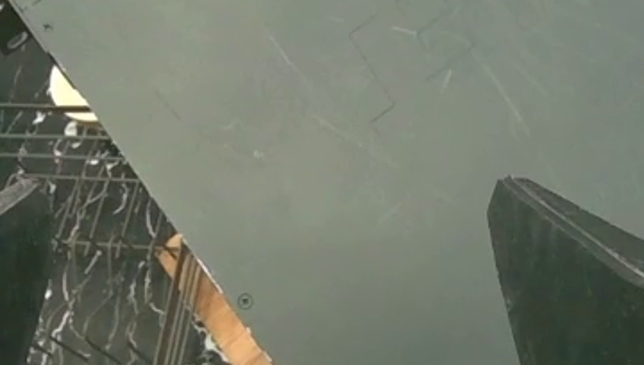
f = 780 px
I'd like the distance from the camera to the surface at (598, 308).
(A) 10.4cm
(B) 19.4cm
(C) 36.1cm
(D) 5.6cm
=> A
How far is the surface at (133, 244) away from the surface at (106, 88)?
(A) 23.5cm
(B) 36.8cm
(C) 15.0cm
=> B
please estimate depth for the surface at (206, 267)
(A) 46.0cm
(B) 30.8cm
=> B
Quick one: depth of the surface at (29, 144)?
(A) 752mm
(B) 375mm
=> A
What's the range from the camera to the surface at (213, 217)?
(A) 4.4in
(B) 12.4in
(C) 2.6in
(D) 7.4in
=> B
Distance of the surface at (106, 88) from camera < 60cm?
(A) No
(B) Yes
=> B
